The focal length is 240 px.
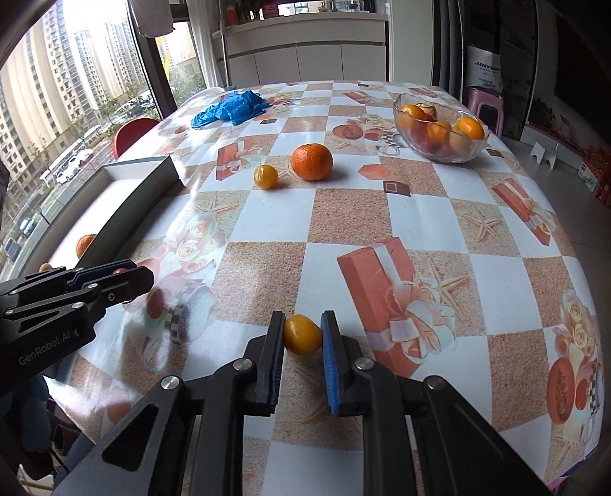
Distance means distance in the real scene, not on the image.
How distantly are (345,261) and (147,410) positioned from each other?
0.141m

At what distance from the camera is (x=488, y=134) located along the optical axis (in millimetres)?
190

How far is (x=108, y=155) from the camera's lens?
2.056 metres

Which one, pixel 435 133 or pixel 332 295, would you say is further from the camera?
pixel 435 133

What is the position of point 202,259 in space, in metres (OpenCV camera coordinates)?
(-0.081, 0.008, 0.175)

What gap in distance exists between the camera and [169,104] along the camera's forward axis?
1.067m

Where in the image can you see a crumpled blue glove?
[230,108]

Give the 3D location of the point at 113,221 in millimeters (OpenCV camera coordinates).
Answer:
(-191, -29, 181)

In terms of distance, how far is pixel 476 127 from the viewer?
0.193 meters

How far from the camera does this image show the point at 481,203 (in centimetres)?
18.5

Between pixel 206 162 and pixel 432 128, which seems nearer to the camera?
pixel 432 128

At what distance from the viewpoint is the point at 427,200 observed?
192 millimetres

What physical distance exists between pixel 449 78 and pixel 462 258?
1.559m

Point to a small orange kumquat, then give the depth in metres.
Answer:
(301, 334), 0.105 metres

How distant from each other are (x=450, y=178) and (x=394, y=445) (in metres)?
0.250

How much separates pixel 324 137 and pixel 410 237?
0.184 m

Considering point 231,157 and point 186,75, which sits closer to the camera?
point 231,157

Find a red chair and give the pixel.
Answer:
(130, 133)

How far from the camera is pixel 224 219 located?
201 mm

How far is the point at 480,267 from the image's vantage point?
144 millimetres
